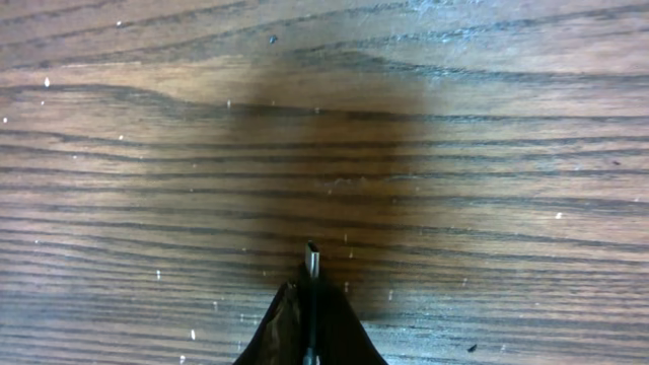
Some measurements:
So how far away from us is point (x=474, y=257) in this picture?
3.5 inches
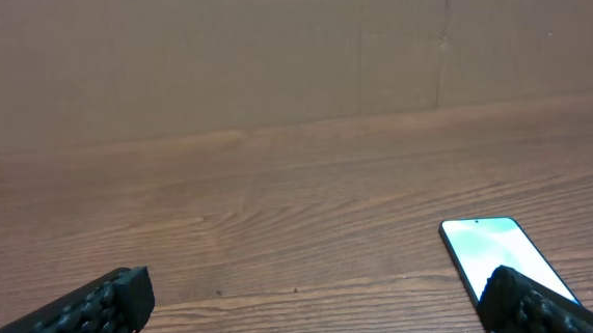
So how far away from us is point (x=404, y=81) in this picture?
23.3 inches
